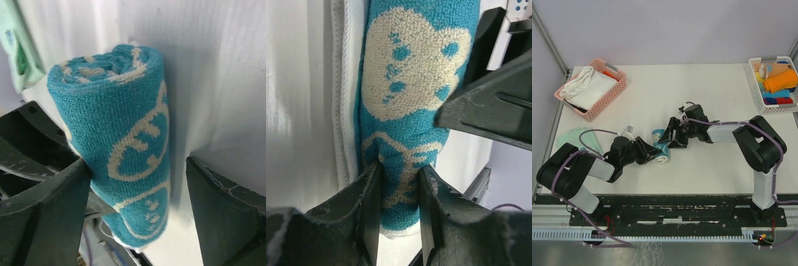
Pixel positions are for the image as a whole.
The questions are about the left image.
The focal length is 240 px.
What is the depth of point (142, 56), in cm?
12.5
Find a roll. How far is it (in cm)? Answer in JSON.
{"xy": [123, 127], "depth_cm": 11.6}
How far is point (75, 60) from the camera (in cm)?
13.3
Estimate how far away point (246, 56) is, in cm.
9.9
